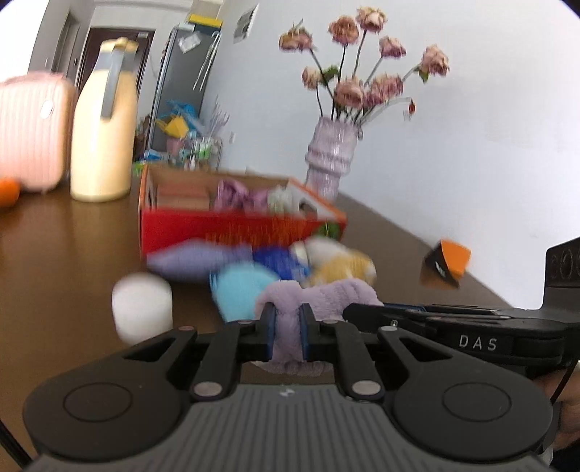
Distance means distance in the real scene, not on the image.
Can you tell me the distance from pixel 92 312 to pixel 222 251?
6.54 inches

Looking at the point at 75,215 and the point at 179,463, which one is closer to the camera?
the point at 179,463

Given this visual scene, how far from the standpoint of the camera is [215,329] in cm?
25.7

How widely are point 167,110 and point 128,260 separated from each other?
281.4 cm

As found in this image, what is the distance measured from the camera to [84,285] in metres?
0.242

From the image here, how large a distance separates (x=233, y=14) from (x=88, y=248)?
9.724 feet

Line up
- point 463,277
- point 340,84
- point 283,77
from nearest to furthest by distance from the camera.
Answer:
1. point 340,84
2. point 463,277
3. point 283,77

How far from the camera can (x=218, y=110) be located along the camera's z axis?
87.04 inches

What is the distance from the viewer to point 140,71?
3262 mm

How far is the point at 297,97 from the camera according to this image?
4.113 ft

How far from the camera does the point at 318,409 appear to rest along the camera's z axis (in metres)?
0.051

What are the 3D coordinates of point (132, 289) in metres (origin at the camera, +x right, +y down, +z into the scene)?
(-0.148, 0.044, 0.225)

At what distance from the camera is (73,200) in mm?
400

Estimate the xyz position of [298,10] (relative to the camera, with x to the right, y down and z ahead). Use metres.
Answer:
(0.060, -1.367, 1.169)

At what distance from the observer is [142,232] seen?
306 millimetres

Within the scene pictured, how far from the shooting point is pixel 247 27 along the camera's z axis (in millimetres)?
1712

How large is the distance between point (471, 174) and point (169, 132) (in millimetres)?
2653

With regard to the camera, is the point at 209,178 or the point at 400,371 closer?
the point at 400,371

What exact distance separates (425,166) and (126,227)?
763 mm

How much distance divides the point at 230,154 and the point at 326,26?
3.868 ft

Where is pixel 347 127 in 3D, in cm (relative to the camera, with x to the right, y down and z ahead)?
(16.1, -31.1, 67.7)

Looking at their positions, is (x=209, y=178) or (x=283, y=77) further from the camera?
(x=283, y=77)

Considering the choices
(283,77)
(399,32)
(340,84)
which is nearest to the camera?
(340,84)
